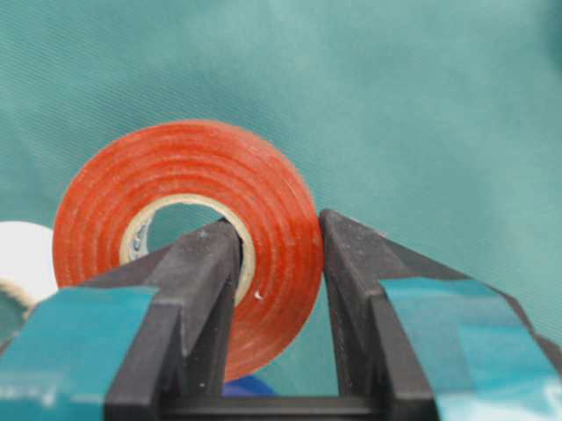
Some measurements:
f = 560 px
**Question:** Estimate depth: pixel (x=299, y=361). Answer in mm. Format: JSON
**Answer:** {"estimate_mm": 229}

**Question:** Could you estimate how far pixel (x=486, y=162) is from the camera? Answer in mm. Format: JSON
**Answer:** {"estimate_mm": 220}

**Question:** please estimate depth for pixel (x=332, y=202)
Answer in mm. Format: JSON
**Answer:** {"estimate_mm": 223}

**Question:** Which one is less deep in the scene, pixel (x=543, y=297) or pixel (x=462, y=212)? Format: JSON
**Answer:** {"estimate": "pixel (x=543, y=297)"}

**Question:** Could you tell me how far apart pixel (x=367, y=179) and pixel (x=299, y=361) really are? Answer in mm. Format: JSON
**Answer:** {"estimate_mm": 80}

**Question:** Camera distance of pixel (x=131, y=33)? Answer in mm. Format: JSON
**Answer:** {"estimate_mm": 220}

